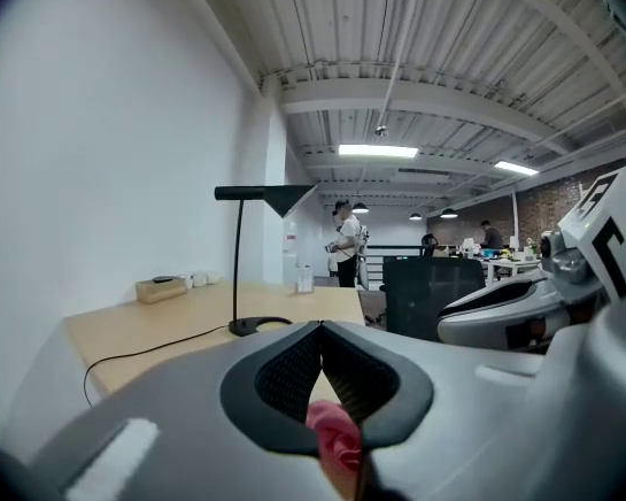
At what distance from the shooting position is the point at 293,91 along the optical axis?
1.571 meters

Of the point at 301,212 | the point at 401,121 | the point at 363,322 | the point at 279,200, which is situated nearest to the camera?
the point at 279,200

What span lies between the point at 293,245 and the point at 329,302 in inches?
66.52

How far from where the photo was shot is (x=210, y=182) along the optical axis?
1.117 m

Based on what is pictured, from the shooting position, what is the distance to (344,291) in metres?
1.005

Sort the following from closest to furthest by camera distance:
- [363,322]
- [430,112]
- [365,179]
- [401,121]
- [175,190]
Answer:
[363,322] < [175,190] < [430,112] < [401,121] < [365,179]

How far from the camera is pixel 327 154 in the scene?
3.410 metres

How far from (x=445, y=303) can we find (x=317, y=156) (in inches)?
144.29

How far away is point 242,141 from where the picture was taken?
1432 mm

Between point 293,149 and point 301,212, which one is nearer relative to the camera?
point 293,149

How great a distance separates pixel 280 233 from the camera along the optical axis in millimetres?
1893

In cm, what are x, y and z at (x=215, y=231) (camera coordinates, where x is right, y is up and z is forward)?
(-74.4, 13.7, 122.0)

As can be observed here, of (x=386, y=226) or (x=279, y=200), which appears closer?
(x=279, y=200)

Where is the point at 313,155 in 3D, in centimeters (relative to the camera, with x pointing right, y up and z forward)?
(-0.7, 206.3, 345.8)

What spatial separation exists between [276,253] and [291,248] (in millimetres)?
648

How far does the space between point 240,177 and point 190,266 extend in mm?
922

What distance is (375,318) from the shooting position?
2.236 m

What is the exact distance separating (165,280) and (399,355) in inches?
39.74

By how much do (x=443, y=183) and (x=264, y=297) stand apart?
17.789 feet

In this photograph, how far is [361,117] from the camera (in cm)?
220.2

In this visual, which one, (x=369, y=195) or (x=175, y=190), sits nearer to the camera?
(x=175, y=190)

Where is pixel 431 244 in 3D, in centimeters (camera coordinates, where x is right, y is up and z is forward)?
(136.5, 5.7, 177.1)

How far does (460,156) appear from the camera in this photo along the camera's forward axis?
2.904 m
